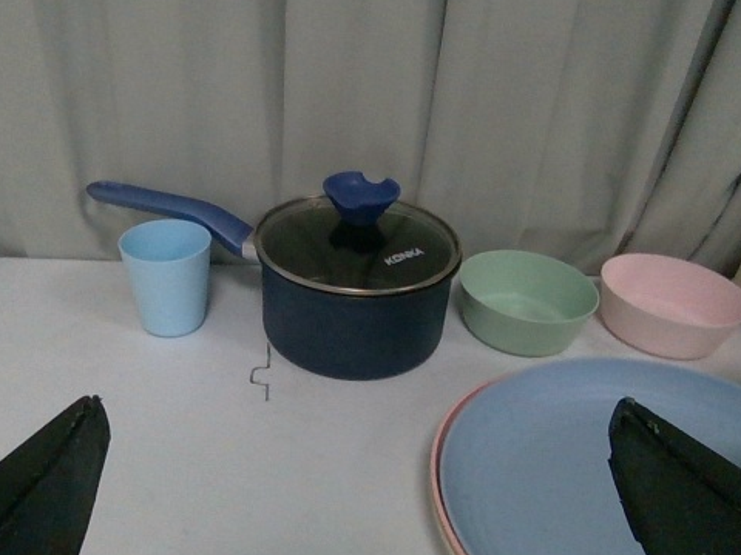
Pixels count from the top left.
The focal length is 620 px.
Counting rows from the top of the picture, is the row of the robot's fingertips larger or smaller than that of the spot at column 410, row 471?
Smaller

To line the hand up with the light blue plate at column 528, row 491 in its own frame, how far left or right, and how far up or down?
Right 14.5 centimeters; down 24.9 centimeters

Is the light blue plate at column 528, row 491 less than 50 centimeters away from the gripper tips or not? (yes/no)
Yes

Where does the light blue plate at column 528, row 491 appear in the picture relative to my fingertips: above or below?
Below

